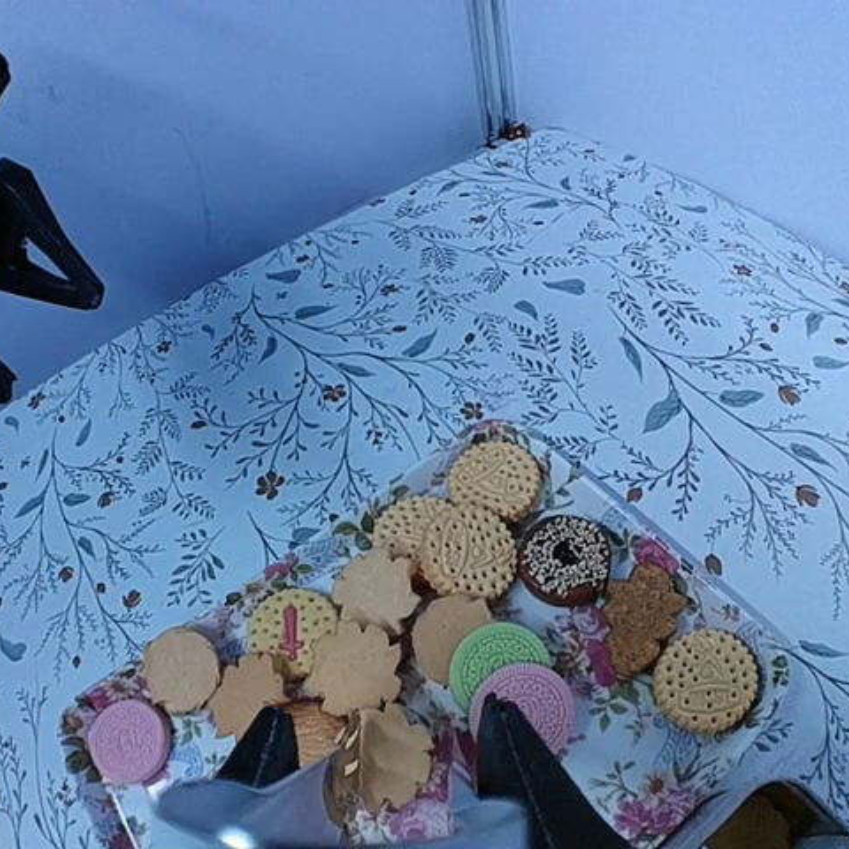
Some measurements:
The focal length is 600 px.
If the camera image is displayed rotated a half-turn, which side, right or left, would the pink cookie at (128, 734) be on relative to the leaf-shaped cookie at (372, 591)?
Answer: Right.
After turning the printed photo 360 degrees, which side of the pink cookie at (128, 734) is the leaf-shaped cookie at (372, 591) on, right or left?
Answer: Right.
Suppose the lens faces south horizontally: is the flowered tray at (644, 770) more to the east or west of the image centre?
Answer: West.
